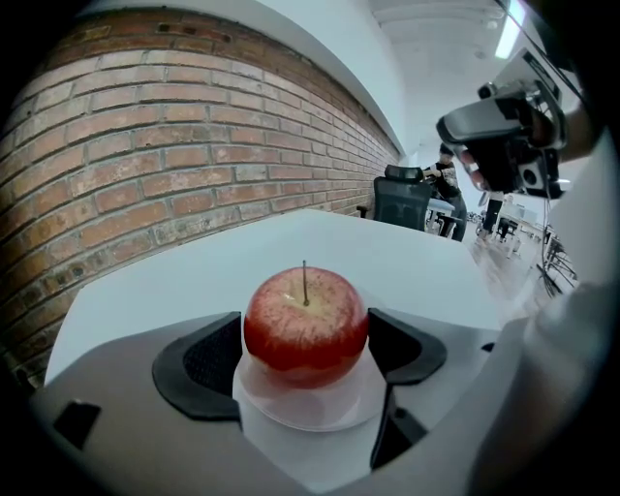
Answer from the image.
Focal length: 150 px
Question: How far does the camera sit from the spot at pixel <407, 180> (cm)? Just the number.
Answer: 105.3

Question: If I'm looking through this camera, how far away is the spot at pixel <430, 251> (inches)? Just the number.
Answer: 10.4

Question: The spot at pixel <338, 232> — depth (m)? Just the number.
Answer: 0.364

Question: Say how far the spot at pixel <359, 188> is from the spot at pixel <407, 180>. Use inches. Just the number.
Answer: 18.1

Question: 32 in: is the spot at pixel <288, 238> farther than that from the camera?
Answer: Nope.

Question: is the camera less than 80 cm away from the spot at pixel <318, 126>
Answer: Yep.

